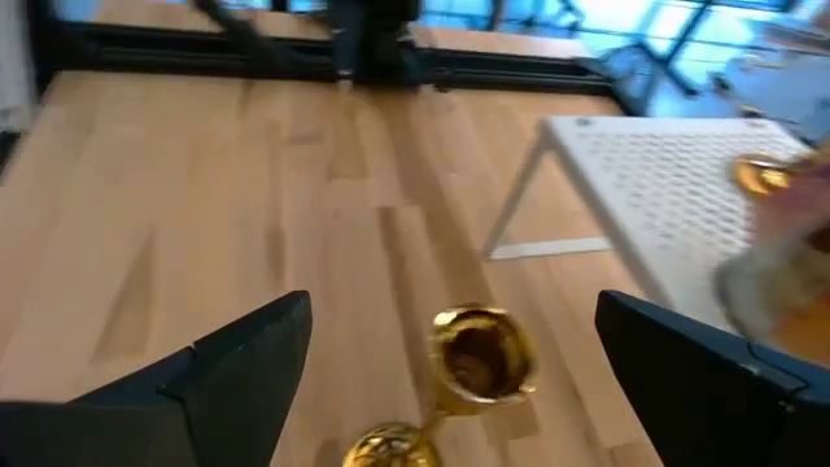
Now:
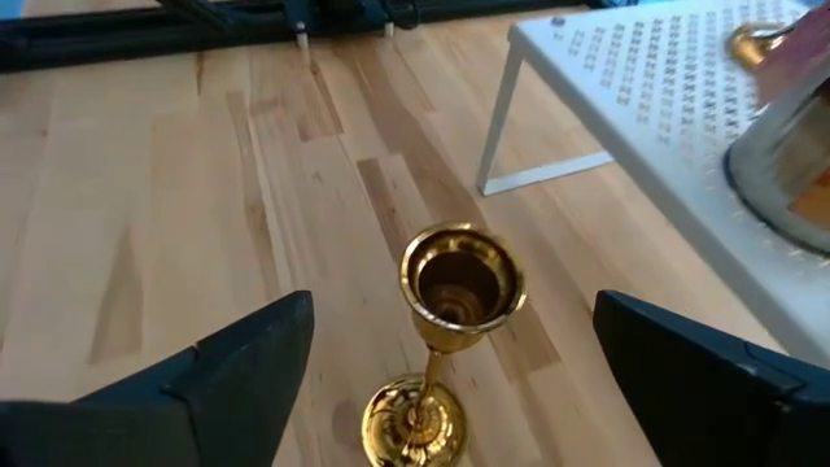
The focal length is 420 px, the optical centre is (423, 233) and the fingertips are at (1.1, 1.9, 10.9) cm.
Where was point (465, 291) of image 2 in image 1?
[480, 363]
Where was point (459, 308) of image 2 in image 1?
[472, 377]
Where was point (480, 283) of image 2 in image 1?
[494, 360]
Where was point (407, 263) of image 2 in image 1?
[436, 331]
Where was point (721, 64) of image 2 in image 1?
[723, 185]
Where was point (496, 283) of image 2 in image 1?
[510, 363]
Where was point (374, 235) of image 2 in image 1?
[381, 279]
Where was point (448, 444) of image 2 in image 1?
out of view
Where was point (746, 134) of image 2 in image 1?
[738, 255]
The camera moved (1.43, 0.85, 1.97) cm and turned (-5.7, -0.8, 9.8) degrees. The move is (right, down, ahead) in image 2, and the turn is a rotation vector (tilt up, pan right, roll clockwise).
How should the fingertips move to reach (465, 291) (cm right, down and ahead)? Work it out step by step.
Same point in image 1: (480, 363)
Lens distortion: small
Without the rotation = (480, 363) rotated by (5.7, 0.8, -9.8) degrees = (502, 307)
Disparity in x = 502 − 465 = 37 px
Pixels from centre = 502 − 423 = 79 px
Depth = (focal length × move right − pixels from centre × move ahead) ÷ disparity = (420 × 1.43 − 79 × 1.97) ÷ 37 = (600.6 − 155.63) ÷ 37 = 444.97 ÷ 37 = 12.0 cm
Right of the camera = (x − centre x) × depth ÷ focal length = (465 − 423) × 12.0 ÷ 420 = 1.2 cm
Down from the camera = (y − centre y) × depth ÷ focal length = (291 − 233) × 12.0 ÷ 420 = 1.7 cm
From the fingertips = (right, down, depth) − fingertips = (1.2, 1.7, 12.0) − (1.1, 1.9, 10.9) = (0.1, -0.2, 1.1) cm
Would closing now pinch that exact spot? maybe
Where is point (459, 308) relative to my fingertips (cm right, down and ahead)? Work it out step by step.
Same point in image 1: (472, 377)
Lens distortion: small
Without the rotation = (472, 377) rotated by (5.7, 0.8, -9.8) degrees = (496, 322)
Disparity in x = 496 − 459 = 37 px
Pixels from centre = 496 − 423 = 73 px
Depth = (focal length × move right − pixels from centre × move ahead) ÷ disparity = (420 × 1.43 − 73 × 1.97) ÷ 37 = (600.6 − 143.81) ÷ 37 = 456.79 ÷ 37 = 12.3 cm
Right of the camera = (x − centre x) × depth ÷ focal length = (459 − 423) × 12.3 ÷ 420 = 1.1 cm
Down from the camera = (y − centre y) × depth ÷ focal length = (308 − 233) × 12.3 ÷ 420 = 2.2 cm
From the fingertips = (right, down, depth) − fingertips = (1.1, 2.2, 12.3) − (1.1, 1.9, 10.9) = (0.0, 0.3, 1.4) cm
Would closing now pinch that exact spot? maybe
